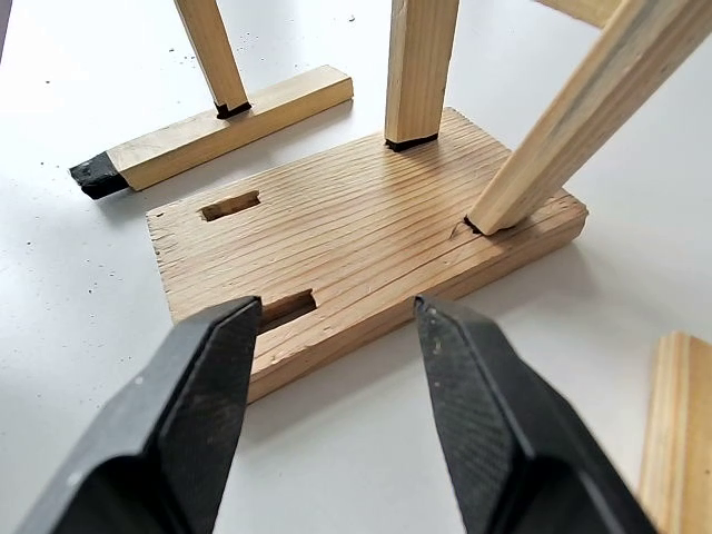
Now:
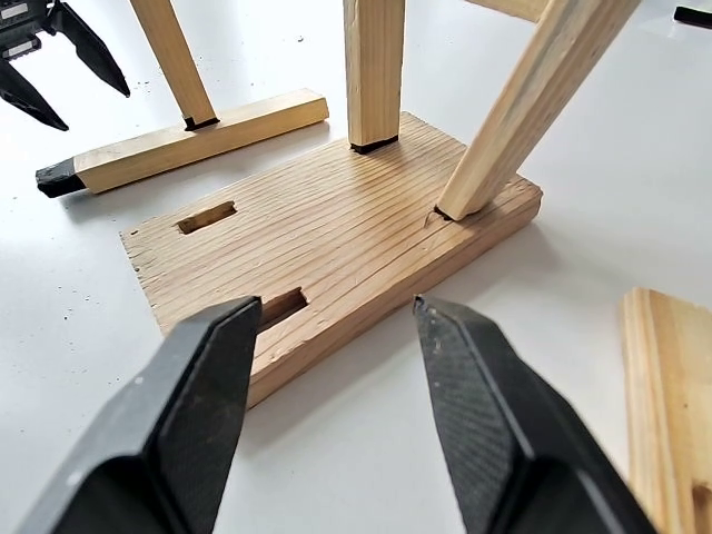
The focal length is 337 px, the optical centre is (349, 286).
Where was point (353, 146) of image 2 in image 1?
[388, 142]
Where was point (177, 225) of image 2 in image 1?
[201, 211]
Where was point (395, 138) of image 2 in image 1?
[434, 136]
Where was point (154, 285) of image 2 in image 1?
[171, 270]
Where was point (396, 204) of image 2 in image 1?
[424, 209]
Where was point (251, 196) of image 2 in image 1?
[277, 187]
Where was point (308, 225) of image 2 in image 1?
[330, 223]
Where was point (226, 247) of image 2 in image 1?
[245, 238]
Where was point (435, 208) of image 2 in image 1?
[465, 219]
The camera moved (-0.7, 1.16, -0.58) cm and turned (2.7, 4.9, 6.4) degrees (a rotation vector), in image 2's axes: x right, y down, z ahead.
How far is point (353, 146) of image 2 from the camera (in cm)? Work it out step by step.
Same point in image 1: (388, 142)
Lens distortion: small
With the camera's turn undone = (388, 142) rotated by (-2.7, -4.9, -6.4) degrees = (344, 159)
Shift in y = 159 - 146 = 13 px
Pixels from centre = 159 - 286 = -127 px
Depth = (focal length · move down - pixels from centre · move ahead) / shift = (337 · 1.16 - (-127) · (-0.58)) / 13 = (390.92 - 73.66) / 13 = 317.26 / 13 = 24.4 cm
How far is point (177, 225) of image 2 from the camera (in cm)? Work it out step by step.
Same point in image 1: (201, 211)
Lens distortion: small
With the camera's turn undone = (201, 211) rotated by (-2.7, -4.9, -6.4) degrees = (160, 244)
Shift in y = 244 - 225 = 19 px
Pixels from centre = 244 - 286 = -42 px
Depth = (focal length · move down - pixels from centre · move ahead) / shift = (337 · 1.16 - (-42) · (-0.58)) / 19 = (390.92 - 24.36) / 19 = 366.56 / 19 = 19.3 cm
